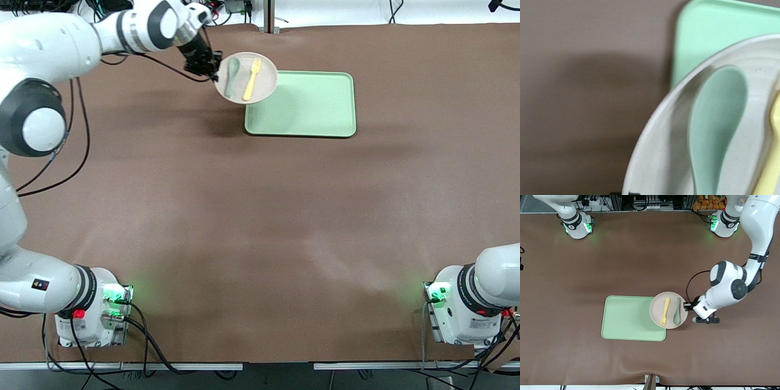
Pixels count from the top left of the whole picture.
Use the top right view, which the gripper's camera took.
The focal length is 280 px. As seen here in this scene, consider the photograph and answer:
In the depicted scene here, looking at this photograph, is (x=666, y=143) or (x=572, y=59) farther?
(x=572, y=59)

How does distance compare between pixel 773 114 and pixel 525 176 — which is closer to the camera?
pixel 773 114

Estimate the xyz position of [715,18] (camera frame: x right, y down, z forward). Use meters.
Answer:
(0.072, -0.088, 0.318)

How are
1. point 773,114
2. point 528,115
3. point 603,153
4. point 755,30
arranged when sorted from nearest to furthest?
point 773,114
point 528,115
point 603,153
point 755,30

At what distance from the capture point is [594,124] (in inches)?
11.30

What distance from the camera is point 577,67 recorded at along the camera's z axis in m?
0.273

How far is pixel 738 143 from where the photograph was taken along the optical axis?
0.619 ft

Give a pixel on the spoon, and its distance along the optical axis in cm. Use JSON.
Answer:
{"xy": [714, 134], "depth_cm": 16.4}

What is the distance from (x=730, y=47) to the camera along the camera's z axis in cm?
15.9

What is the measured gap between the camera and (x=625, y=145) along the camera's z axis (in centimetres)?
30.1

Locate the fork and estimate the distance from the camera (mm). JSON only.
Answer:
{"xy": [772, 161], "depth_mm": 198}

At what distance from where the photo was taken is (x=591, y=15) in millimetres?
272

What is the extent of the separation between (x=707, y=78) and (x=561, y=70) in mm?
161

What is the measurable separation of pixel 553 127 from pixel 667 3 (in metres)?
0.173

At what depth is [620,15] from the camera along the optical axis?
0.281 metres

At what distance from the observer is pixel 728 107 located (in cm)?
16.4

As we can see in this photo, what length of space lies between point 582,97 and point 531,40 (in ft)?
0.231

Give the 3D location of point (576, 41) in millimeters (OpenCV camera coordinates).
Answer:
(-71, -53, 270)

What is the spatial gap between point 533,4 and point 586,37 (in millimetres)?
54
